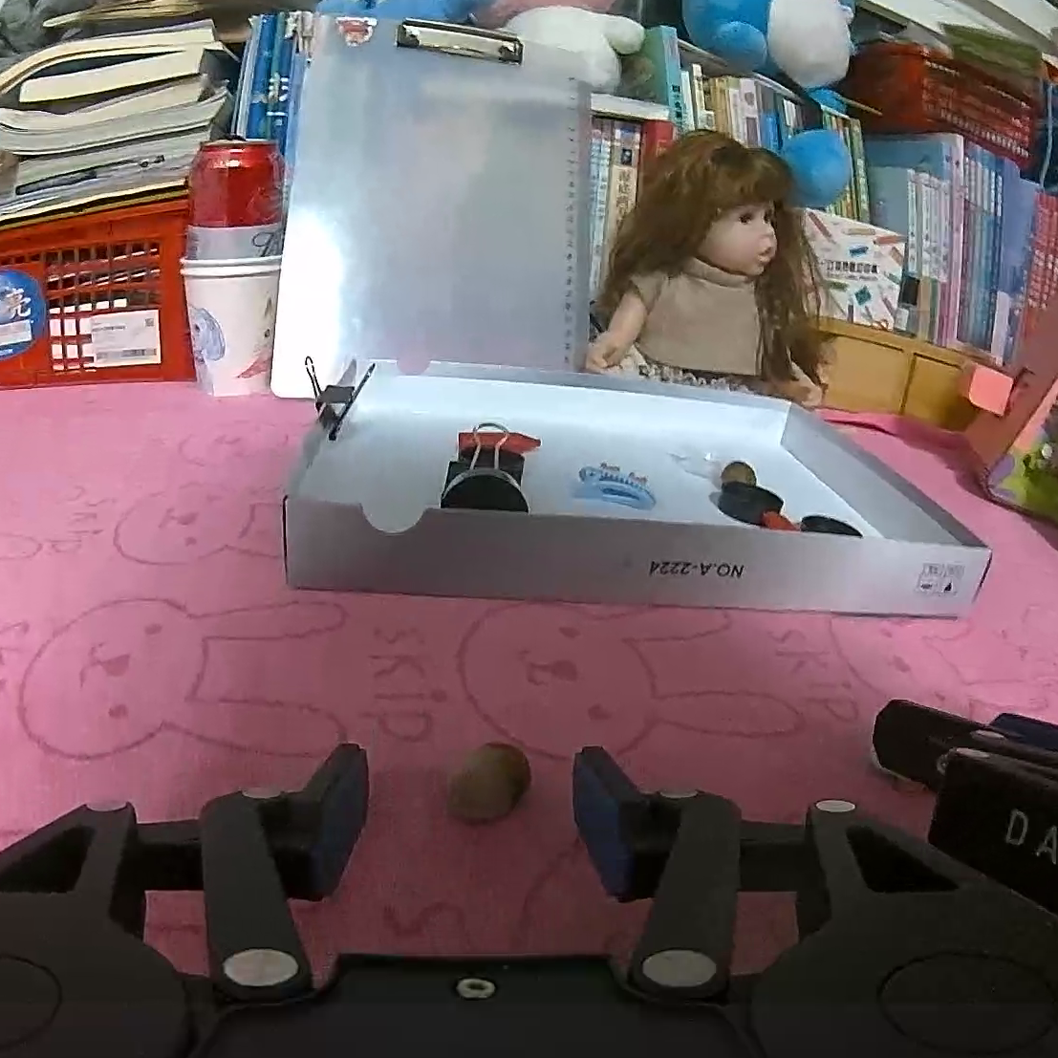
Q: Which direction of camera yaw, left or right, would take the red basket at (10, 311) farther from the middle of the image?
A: Right.
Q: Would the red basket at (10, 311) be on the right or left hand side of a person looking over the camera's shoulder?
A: Left.
